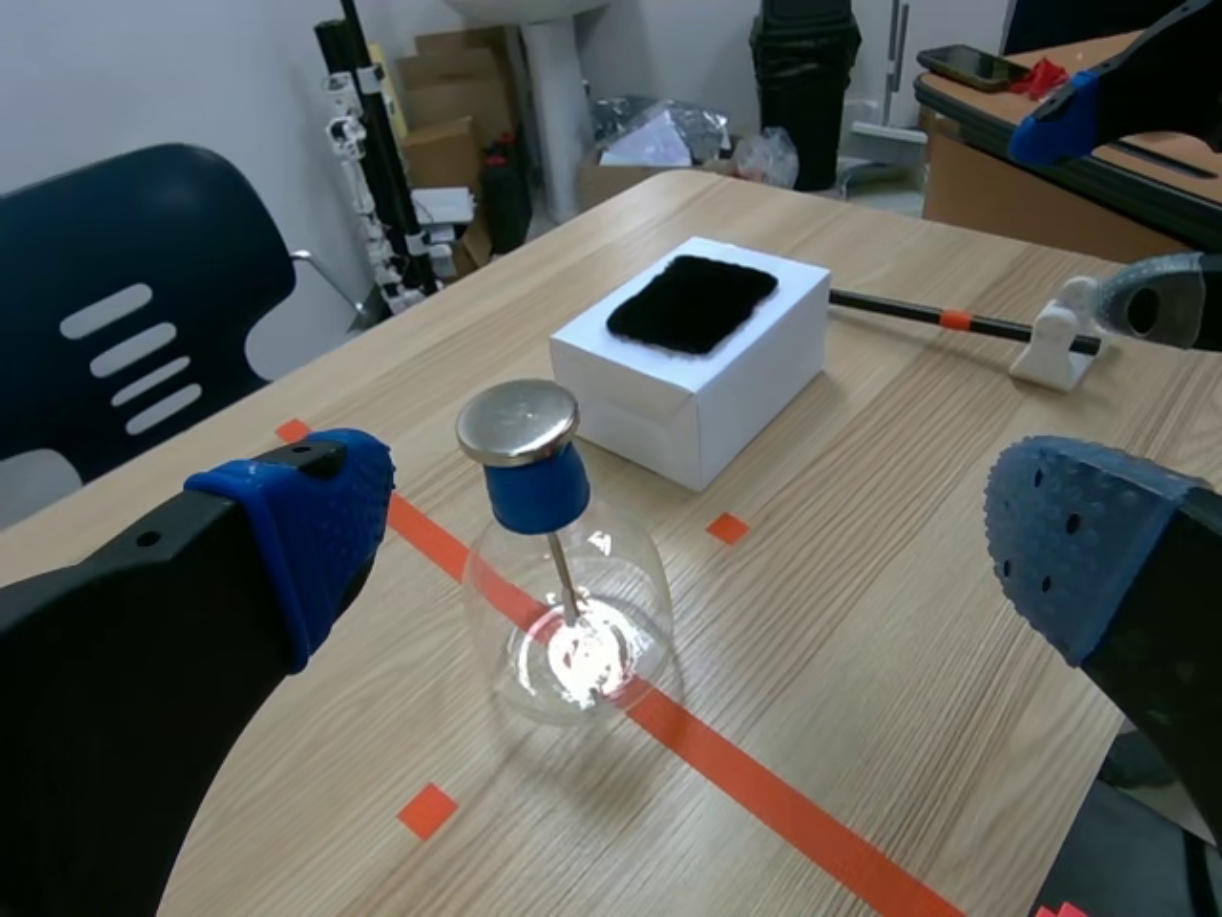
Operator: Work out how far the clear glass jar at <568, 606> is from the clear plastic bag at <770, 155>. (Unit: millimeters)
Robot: Around 2237mm.
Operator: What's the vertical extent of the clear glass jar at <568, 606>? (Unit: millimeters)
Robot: Around 154mm.
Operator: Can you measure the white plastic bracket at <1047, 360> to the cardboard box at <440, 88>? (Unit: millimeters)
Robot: Around 2269mm.
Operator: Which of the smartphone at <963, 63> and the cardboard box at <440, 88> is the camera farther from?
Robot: The cardboard box.
